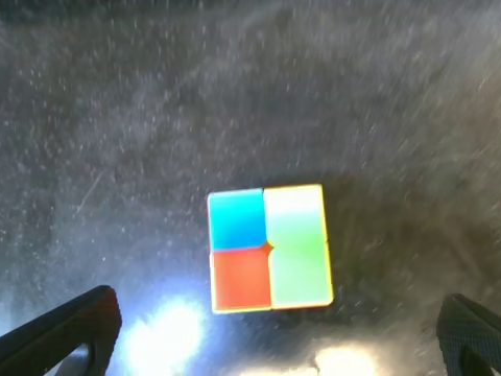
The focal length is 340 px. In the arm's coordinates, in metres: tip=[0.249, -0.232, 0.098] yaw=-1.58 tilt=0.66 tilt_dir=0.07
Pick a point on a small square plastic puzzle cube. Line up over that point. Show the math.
Small square plastic puzzle cube: at (267, 231)
Where the gripper would land: (286, 282)
Error right in the picture ≈ -0.008 m
Error up in the picture ≈ 0.020 m
Picture right, in the arm's axes = (cos(yaw), sin(yaw)) = (cos(-1.58), sin(-1.58)) = (-0.009, -1.000)
Picture up, in the arm's axes = (-sin(yaw), cos(yaw)) = (1.000, -0.009)
Move = error right × picture right + error up × picture up = -0.008 × (-0.009, -1.000) + 0.020 × (1.000, -0.009) = (0.020, 0.008) m
Goal = tip + move = (0.249, -0.232) + (0.020, 0.008) = (0.269, -0.224) m
Length of the move = √(0.020² + 0.008²) = 0.022 m
Lined up to begin with (within 0.02 m)? 0.022 ≥ 0.02, so no
